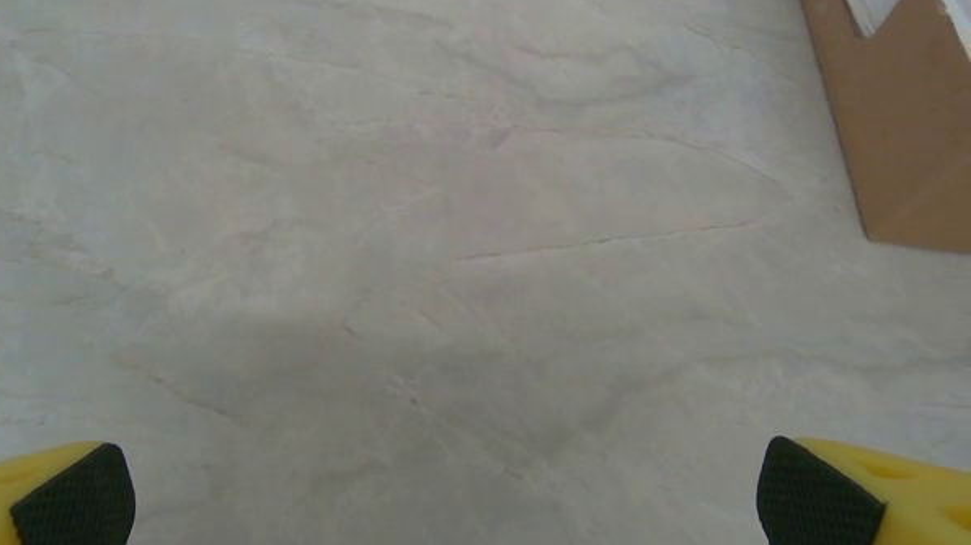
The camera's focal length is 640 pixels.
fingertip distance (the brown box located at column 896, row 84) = 20.2 centimetres.
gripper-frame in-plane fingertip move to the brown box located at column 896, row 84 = Right 14.7 centimetres / up 2.6 centimetres.
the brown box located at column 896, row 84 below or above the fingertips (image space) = Above.
